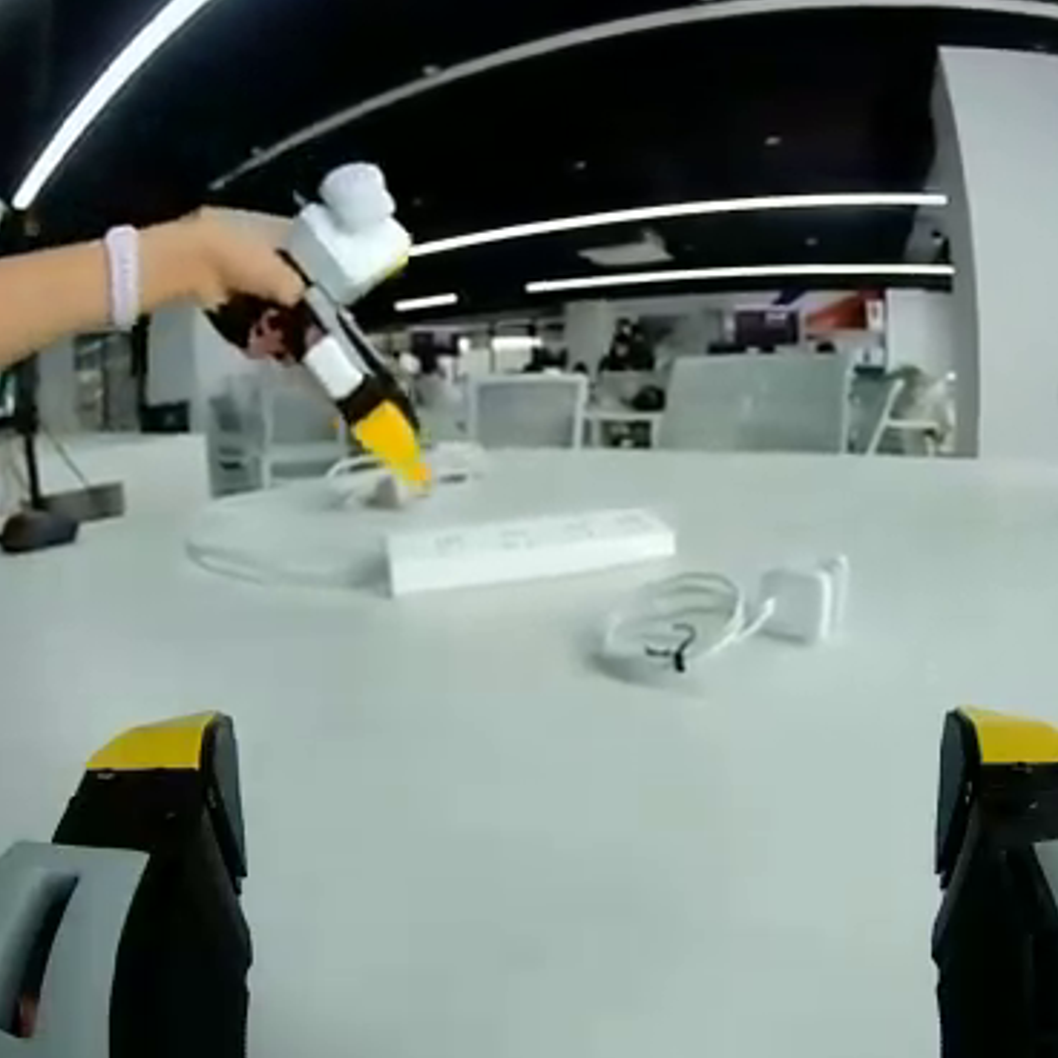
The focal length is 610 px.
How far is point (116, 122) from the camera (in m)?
2.53
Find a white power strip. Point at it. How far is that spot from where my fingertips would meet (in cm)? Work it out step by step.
Where the fingertips would meet: pixel (638, 711), depth ≈ 12.8 cm
White power strip: pixel (539, 547), depth ≈ 39.3 cm
Forward = object depth - fingertip depth = 39.3 - 12.8 = 26.5 cm
Right of the fingertips ≈ -4.3 cm
Down from the fingertips ≈ 0.0 cm
Distance = √(forward² + right² + down²) = √(26.5² + (-4.3)² + 0.0²) = 26.8 cm
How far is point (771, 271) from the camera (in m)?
4.61
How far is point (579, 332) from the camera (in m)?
5.24
